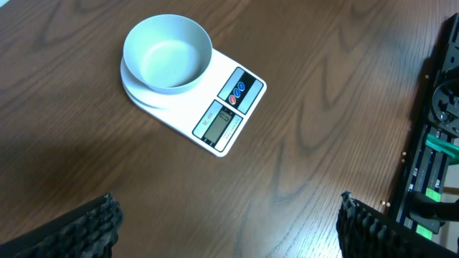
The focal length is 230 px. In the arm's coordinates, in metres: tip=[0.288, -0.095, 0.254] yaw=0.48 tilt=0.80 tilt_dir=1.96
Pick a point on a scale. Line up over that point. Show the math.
Scale: at (206, 110)
Where the gripper would land: (213, 211)
Error right in the picture ≈ -0.017 m
Error up in the picture ≈ 0.150 m
Picture right, in the arm's axes = (cos(yaw), sin(yaw)) = (cos(0.48), sin(0.48)) = (0.887, 0.462)
Picture up, in the arm's axes = (-sin(yaw), cos(yaw)) = (-0.462, 0.887)
Move = error right × picture right + error up × picture up = -0.017 × (0.887, 0.462) + 0.150 × (-0.462, 0.887) = (-0.084, 0.125) m
Goal = tip + move = (0.288, -0.095) + (-0.084, 0.125) = (0.204, 0.030) m
Distance to move = √((-0.084)² + 0.125²) = 0.151 m
Already lined up (within 0.02 m)? 0.151 ≥ 0.02, so no
